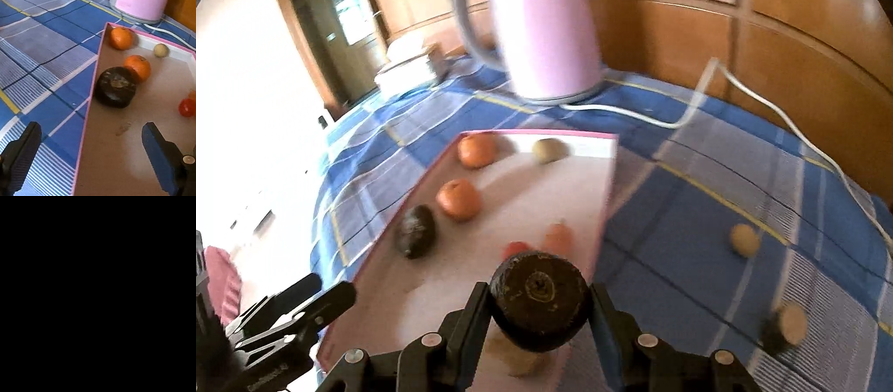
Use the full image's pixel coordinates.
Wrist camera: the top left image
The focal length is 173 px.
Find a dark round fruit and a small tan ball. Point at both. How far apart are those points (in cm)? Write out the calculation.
Dark round fruit: at (115, 87), depth ≈ 19.2 cm
Small tan ball: at (161, 50), depth ≈ 29.4 cm
Difference across the image ≈ 11.7 cm
Depth difference = 29.4 - 19.2 = 10.2 cm
Distance = sqrt(difference across the image^2 + depth difference^2) = sqrt(11.7^2 + 10.2^2) = 15.5 cm
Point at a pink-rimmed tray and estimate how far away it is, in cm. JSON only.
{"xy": [144, 111], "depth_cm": 20.6}
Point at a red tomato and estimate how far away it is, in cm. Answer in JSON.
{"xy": [188, 107], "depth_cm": 20.0}
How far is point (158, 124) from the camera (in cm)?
19.6
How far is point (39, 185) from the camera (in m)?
0.131
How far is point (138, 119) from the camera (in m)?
0.196
